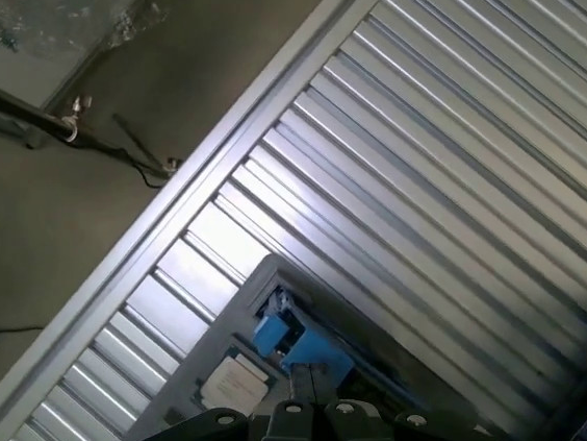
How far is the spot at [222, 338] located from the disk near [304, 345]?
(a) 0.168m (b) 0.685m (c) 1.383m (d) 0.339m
a

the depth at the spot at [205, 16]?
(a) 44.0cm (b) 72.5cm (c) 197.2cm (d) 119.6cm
d

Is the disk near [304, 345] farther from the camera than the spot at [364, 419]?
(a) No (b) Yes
b

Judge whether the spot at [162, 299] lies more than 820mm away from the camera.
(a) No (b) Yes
a

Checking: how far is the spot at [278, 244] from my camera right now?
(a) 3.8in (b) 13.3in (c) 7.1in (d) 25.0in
b

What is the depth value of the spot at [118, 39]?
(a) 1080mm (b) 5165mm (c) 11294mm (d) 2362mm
a

